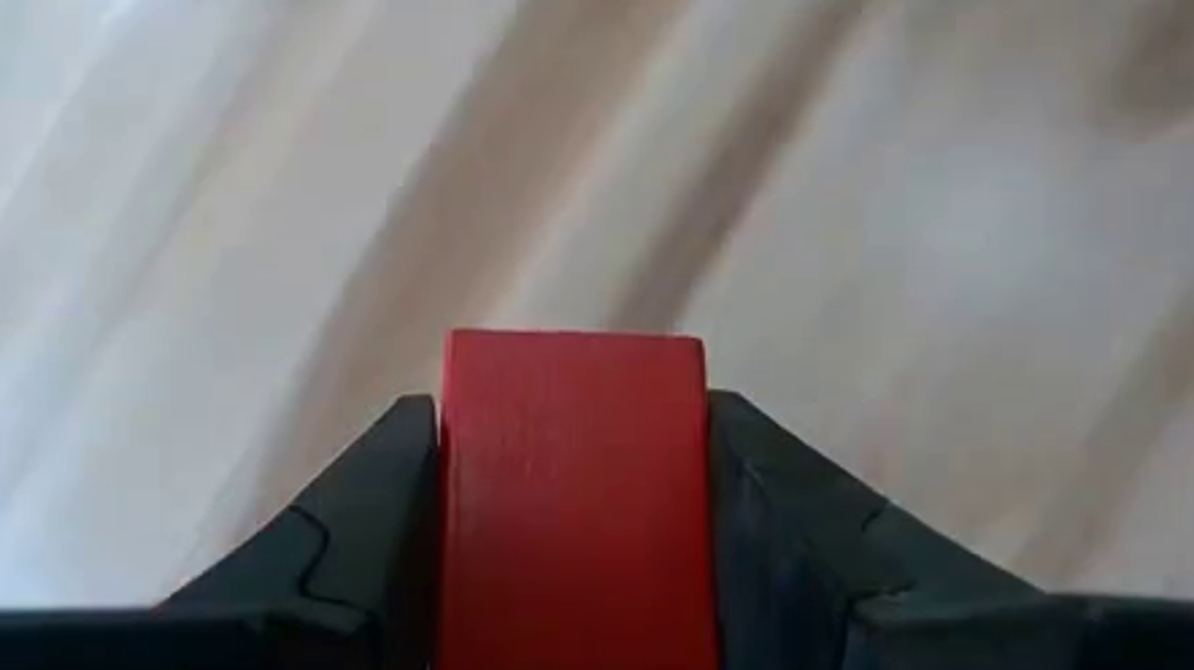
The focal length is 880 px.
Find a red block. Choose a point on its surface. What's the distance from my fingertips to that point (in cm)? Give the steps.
Where the fingertips would meet: pixel (559, 444), depth ≈ 11.0 cm
Red block: pixel (576, 636), depth ≈ 8.5 cm
Forward = object depth − fingertip depth = 8.5 − 11.0 = -2.5 cm
Right of the fingertips ≈ -0.1 cm
Down from the fingertips ≈ 1.5 cm
Total distance = √(forward² + right² + down²) = √((-2.5)² + (-0.1)² + 1.5²) = 2.9 cm
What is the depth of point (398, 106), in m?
0.26
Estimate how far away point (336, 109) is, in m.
0.27
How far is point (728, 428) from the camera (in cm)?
9.3
